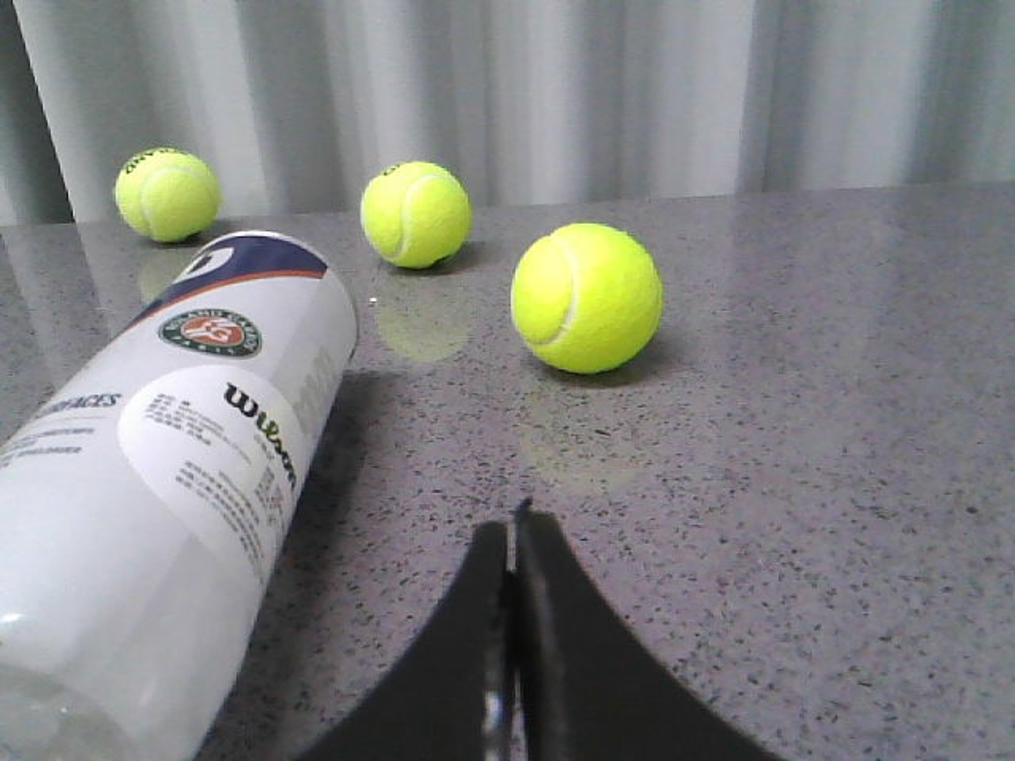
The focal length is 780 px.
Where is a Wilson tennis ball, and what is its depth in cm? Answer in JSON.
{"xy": [167, 191], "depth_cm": 53.8}
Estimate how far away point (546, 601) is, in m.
0.088
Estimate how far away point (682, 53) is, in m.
0.605
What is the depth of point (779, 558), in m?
0.238
